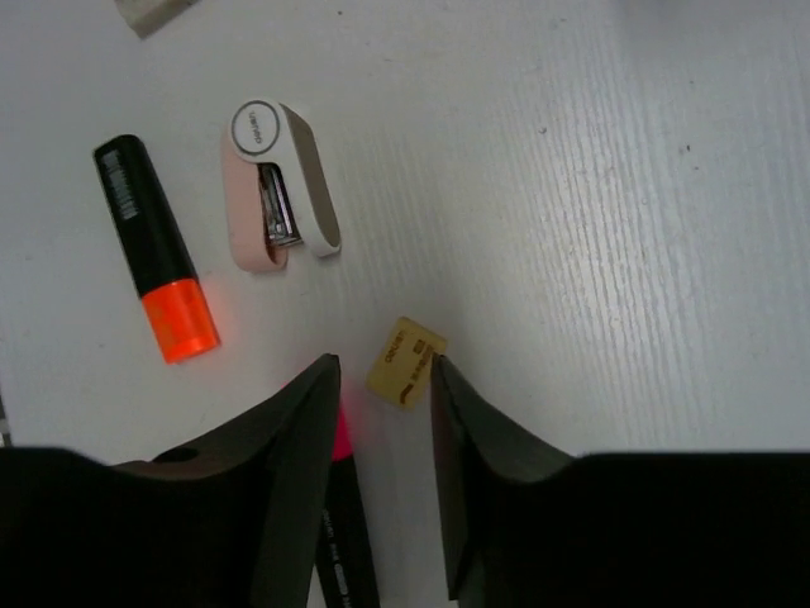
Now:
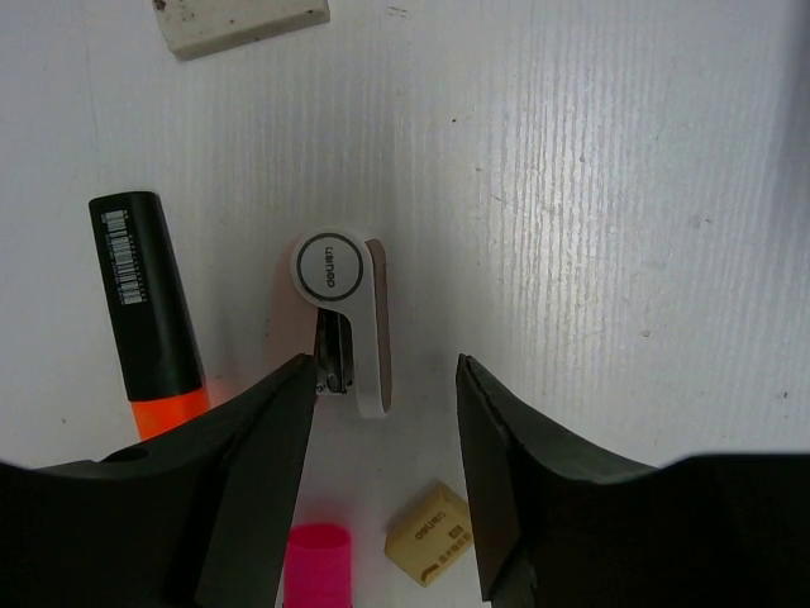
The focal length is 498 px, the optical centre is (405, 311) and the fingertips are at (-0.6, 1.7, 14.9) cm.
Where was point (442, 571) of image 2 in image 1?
[418, 393]
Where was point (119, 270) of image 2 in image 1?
[118, 195]
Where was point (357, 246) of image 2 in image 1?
[272, 105]
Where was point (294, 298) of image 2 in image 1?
[236, 162]
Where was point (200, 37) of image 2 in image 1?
[147, 8]
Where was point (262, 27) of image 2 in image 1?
out of view
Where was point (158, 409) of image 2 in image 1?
[161, 297]
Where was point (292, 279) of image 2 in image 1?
[231, 145]
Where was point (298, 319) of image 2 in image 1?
[244, 181]
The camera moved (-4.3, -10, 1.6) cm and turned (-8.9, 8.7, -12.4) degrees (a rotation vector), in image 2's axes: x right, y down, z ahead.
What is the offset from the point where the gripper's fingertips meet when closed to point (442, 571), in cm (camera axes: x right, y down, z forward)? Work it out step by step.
Match in image 1: (418, 393)
Lens distortion: small
With the camera's turn undone = (418, 393) rotated by (8.9, -8.7, 12.4) degrees = (333, 308)
Disparity in y = 308 - 571 = -263 px
Pixels from centre = 308 - 311 = -3 px
Depth = (focal length * move down - pixels from centre * move ahead) / disparity = (498 * (-10) - (-3) * 1.6) / (-263) = (-4980 - (-4.8)) / (-263) = -4975.2 / (-263) = 18.9 cm
Right of the camera = (x - centre x) * depth / focal length = (442 - 405) * 18.9 / 498 = 1.4 cm
Down from the camera = (y - centre y) * depth / focal length = (571 - 311) * 18.9 / 498 = 9.9 cm
Offset = (right, down, depth) - fingertips = (1.4, 9.9, 18.9) - (-0.6, 1.7, 14.9) = (2.0, 8.2, 4.0) cm
Between the fingers? no
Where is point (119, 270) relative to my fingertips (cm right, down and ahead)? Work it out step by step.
Match in image 1: (118, 195)
Lens distortion: small
With the camera's turn undone = (118, 195) rotated by (8.9, -8.7, 12.4) degrees = (31, 12)
Disparity in y = 12 - 270 = -258 px
Pixels from centre = 12 - 311 = -299 px
Depth = (focal length * move down - pixels from centre * move ahead) / disparity = (498 * (-10) - (-299) * 1.6) / (-258) = (-4980 - (-478.4)) / (-258) = -4501.6 / (-258) = 17.4 cm
Right of the camera = (x - centre x) * depth / focal length = (119 - 405) * 17.4 / 498 = -10.0 cm
Down from the camera = (y - centre y) * depth / focal length = (270 - 311) * 17.4 / 498 = -1.4 cm
Offset = (right, down, depth) - fingertips = (-10.0, -1.4, 17.4) - (-0.6, 1.7, 14.9) = (-9.4, -3.1, 2.5) cm
Between the fingers? no
